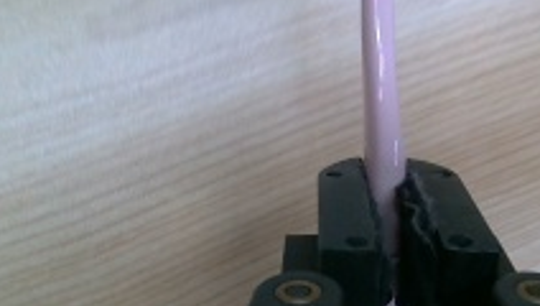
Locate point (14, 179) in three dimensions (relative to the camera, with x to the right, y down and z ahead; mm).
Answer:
(-59, 7, 135)

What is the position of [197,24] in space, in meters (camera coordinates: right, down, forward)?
(-0.017, -0.030, 0.137)

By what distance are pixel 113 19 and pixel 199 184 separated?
0.142 feet

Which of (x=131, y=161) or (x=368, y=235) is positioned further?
(x=131, y=161)

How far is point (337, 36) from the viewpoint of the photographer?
0.138 meters

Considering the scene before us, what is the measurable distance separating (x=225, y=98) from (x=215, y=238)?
3.4cm

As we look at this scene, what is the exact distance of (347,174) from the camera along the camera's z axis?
0.097 m

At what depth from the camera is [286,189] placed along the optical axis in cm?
13.8

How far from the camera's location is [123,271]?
136 millimetres

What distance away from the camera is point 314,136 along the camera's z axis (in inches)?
5.43

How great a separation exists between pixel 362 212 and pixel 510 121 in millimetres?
75

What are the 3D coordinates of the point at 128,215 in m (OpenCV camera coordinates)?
(-0.033, 0.015, 0.136)

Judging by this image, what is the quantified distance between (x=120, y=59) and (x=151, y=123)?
1.6 centimetres

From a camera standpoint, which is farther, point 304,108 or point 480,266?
point 304,108

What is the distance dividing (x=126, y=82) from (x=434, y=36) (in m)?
0.076

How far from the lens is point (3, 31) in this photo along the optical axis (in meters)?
0.135

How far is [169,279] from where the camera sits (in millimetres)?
136

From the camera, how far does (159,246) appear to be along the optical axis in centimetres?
13.6

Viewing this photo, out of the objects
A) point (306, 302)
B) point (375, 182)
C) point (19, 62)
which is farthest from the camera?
point (19, 62)

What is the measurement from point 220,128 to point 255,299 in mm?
71

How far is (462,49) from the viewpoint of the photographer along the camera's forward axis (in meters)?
0.140

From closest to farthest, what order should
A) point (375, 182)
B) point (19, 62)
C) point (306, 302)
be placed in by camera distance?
point (306, 302) → point (375, 182) → point (19, 62)
